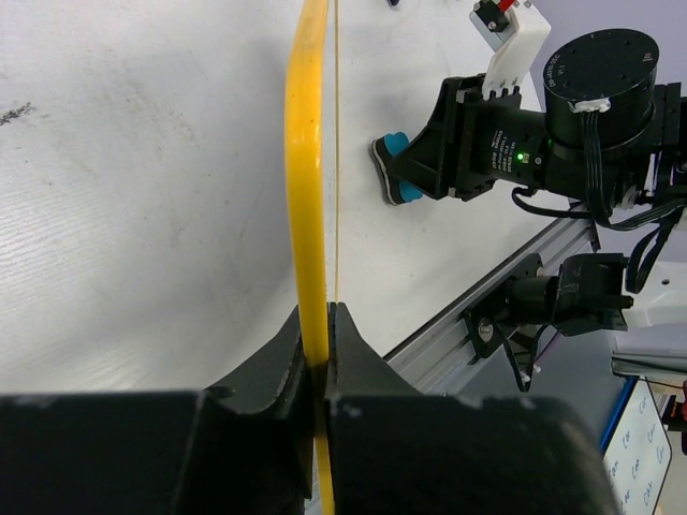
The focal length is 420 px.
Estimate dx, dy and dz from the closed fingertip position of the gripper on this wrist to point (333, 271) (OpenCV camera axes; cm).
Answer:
(-0.3, -0.8, 25.0)

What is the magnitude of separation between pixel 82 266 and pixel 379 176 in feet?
0.948

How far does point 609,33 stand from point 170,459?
305 mm

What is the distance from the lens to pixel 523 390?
22.16 inches

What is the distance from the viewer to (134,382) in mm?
287

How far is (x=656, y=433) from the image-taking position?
807 millimetres

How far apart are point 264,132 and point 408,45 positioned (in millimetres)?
245

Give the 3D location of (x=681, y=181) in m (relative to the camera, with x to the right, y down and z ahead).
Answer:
(0.212, -0.050, 0.260)

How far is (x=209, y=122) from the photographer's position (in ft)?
1.110

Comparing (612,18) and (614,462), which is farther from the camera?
(614,462)

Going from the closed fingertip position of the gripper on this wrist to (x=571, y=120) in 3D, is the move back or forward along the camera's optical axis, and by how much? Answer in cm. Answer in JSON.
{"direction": "forward", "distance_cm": 10.1}

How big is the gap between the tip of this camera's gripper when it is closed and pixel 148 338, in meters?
0.198

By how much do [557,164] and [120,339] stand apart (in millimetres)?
325

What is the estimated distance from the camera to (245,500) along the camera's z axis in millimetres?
50

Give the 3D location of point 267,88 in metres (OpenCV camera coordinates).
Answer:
(-0.065, -0.155, 0.374)

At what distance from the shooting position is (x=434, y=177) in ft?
1.244

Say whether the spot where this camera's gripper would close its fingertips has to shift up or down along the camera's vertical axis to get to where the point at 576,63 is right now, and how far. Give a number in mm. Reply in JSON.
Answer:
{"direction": "up", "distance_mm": 132}

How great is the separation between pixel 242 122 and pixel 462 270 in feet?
1.024

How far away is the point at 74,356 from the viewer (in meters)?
0.266

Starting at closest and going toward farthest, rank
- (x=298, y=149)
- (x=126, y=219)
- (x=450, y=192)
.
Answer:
(x=298, y=149), (x=126, y=219), (x=450, y=192)

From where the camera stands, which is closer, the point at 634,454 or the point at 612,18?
the point at 612,18

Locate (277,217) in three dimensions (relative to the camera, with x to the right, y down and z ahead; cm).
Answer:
(-5.5, -3.9, 36.7)

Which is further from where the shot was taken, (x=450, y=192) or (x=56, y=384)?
(x=450, y=192)

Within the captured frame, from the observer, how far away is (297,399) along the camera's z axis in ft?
0.232

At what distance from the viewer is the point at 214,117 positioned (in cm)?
34.1

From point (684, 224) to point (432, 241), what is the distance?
0.252 m

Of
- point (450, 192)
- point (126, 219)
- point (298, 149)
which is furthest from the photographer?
point (450, 192)
